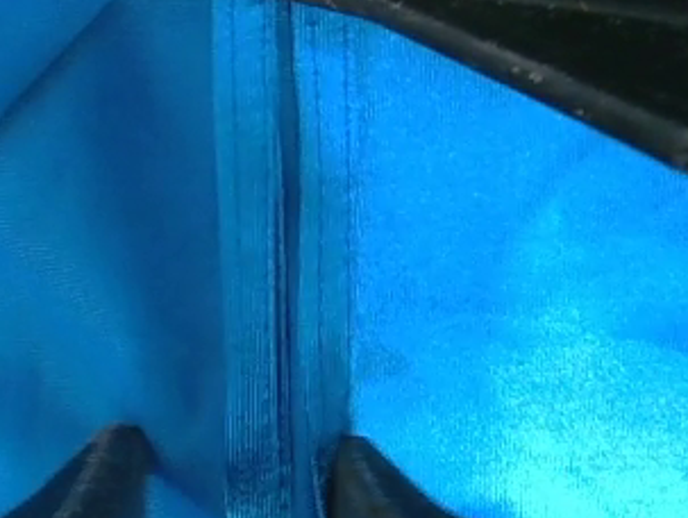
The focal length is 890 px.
I'm trying to figure out if the spot at (645, 126) or the spot at (373, 157) is closer to the camera. Which?
The spot at (645, 126).

Estimate how far from the lens the spot at (380, 446) is. (Unit: millimetres)
142 millimeters.

Can you see whether the spot at (505, 71) or the spot at (3, 114) is farther from the camera?
The spot at (3, 114).

The spot at (380, 446) is how far from the spot at (564, 448) in millimetres?
29 millimeters.

How far is the spot at (564, 448) from where the picture was taken in millimetres?
144 millimeters.

